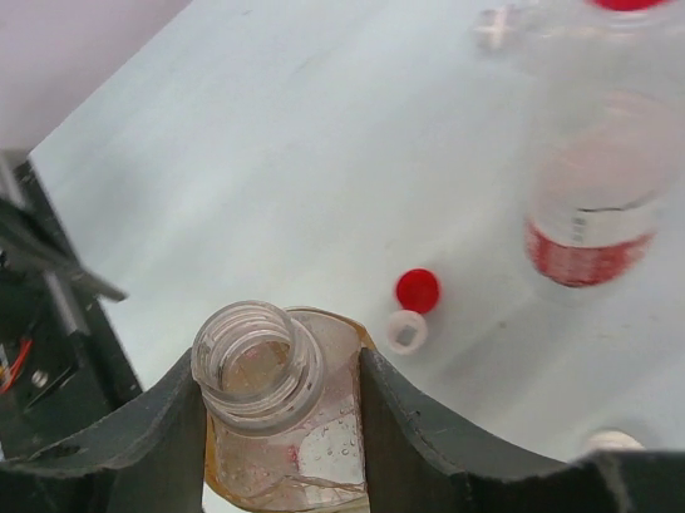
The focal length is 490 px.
Adding atmospheric haze in post, where far objects fade toward gray, which of the red cap at pixel (418, 285) or the labelled bottle at pixel (276, 370) would fade more toward gray? The red cap
From which side of the photo should a sideways-moving cover start so that the labelled bottle at pixel (276, 370) stays visible longer than the white cap at pixel (407, 329), right or left? Right
If you swept your eyes up from the bottom edge of the picture, which of the red cap at pixel (418, 285) or the labelled bottle at pixel (276, 370) would you come to first? The labelled bottle
If objects are stored in an array ordered by image column, with index 0 at the left, which gets the last index: the red cap at pixel (418, 285) or the labelled bottle at pixel (276, 370)? The red cap
